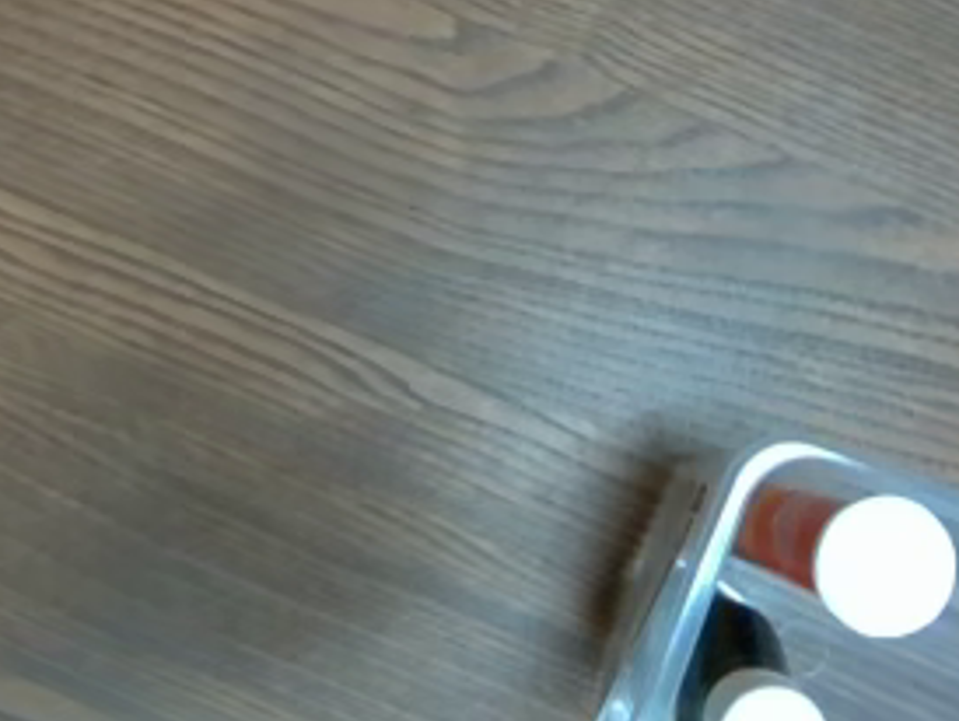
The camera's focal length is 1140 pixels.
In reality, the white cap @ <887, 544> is 1.3 inches wide.
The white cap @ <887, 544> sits 10.9 inches from the camera.
